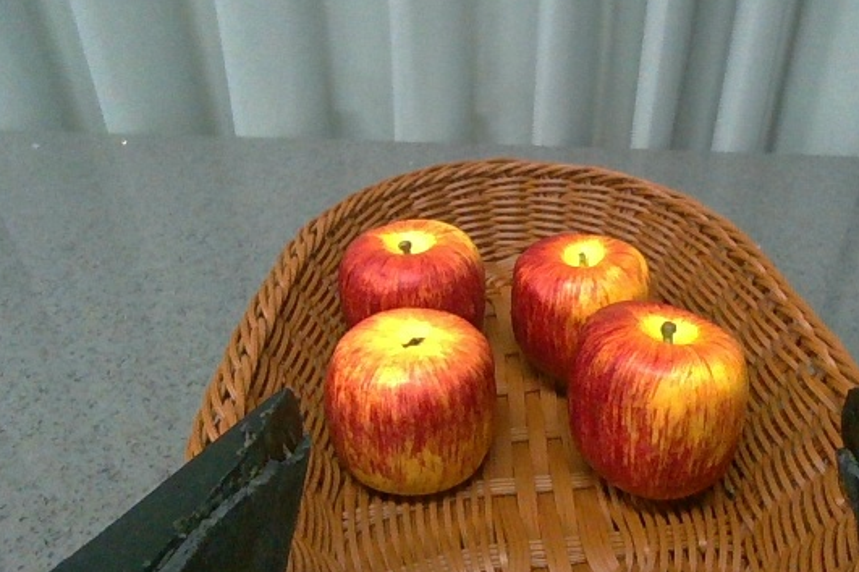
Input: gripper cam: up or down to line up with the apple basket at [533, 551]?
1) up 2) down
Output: 2
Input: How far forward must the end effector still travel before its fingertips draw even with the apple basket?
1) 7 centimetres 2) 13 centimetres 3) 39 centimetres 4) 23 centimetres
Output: 1
